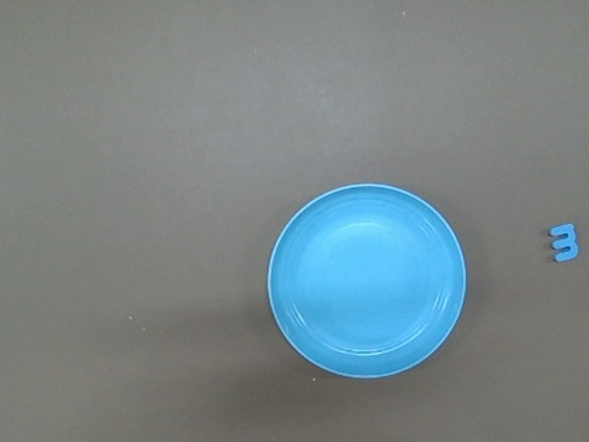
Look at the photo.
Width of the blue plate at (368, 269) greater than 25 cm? No
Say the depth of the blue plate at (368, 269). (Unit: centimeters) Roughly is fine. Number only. 56
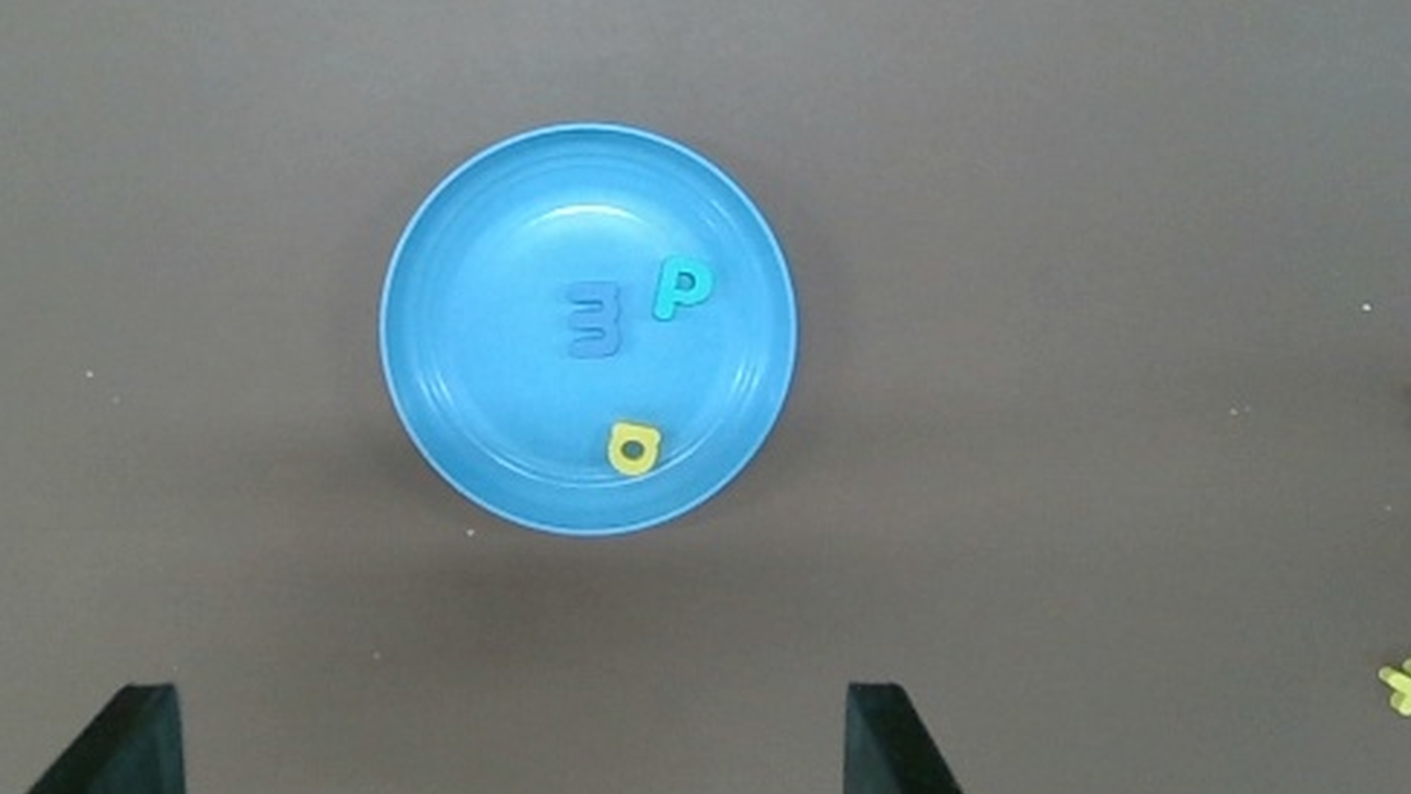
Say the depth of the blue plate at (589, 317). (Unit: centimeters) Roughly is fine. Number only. 55
